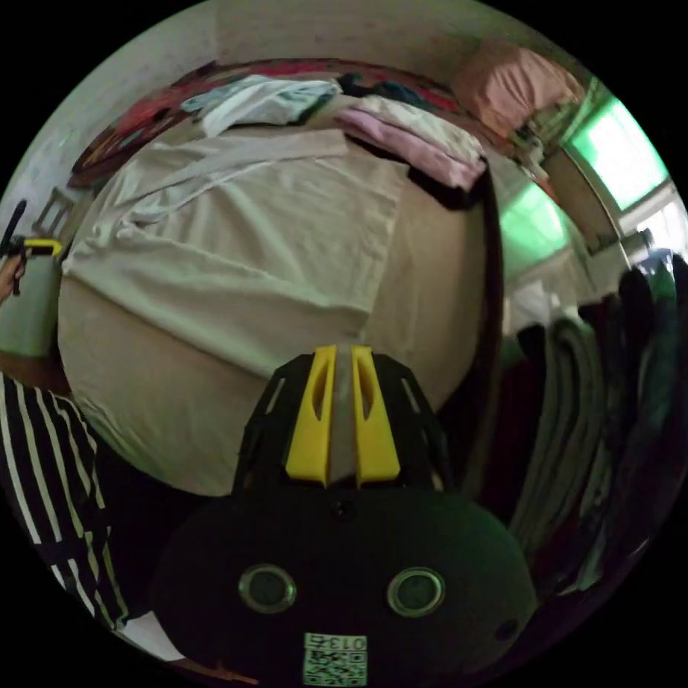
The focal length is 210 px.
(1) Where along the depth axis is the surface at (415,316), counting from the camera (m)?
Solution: Its depth is about 0.30 m.
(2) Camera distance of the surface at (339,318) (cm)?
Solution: About 28 cm.
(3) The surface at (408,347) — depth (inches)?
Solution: The camera is 11 in from the surface at (408,347).
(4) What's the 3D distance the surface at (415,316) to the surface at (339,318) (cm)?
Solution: 11 cm
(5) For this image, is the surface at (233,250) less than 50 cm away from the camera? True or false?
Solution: true
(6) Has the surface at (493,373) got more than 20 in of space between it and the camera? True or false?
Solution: false
